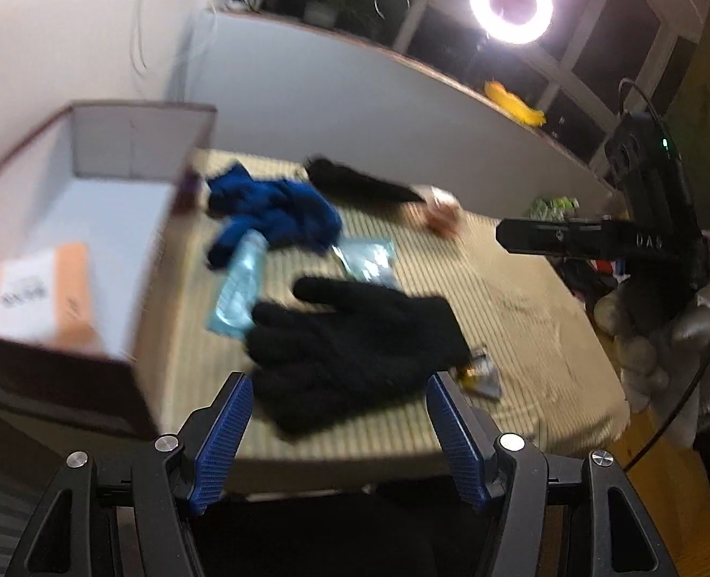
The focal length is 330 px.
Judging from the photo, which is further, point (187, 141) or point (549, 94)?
point (549, 94)

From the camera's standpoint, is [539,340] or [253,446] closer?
[253,446]

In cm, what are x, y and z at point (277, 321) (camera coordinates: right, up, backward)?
(-5.6, -2.4, -23.4)

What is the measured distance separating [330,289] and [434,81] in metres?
0.698

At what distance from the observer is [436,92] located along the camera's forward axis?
0.712 metres

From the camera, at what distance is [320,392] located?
21.8cm

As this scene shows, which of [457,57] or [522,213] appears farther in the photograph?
[457,57]

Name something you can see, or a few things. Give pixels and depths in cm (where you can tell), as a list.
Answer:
- black knit glove (353, 343): 26.0 cm
- small shiny wrapper (482, 380): 28.0 cm
- striped beige table cover (520, 321): 40.4 cm
- orange-and-white packet (36, 300)
- open box (133, 144): 28.4 cm
- ring light (512, 1)

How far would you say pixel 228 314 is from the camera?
0.808 feet

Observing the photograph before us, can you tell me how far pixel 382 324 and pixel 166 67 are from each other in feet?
2.189

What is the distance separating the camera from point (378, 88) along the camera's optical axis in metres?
0.693

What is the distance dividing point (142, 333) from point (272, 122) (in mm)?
740

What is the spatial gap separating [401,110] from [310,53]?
0.876 ft

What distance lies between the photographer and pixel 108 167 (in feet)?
0.954

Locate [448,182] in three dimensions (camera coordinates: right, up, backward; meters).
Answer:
(0.276, 0.310, -0.918)

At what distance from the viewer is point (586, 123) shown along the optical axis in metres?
1.513

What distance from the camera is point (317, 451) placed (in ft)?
0.671

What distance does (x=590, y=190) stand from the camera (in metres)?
0.983
